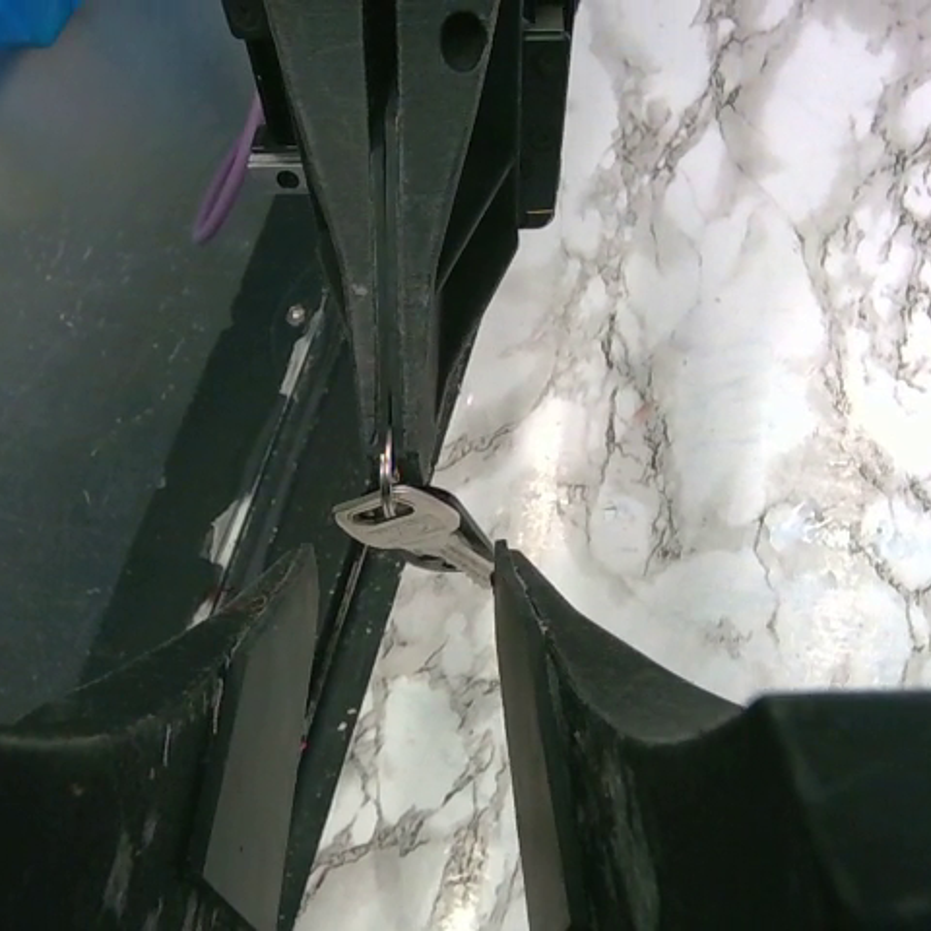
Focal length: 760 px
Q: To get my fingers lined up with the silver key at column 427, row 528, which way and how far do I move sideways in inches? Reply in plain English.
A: Roughly 0.2 inches right for the silver key at column 427, row 528.
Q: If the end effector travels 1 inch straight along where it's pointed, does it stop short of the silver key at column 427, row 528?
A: no
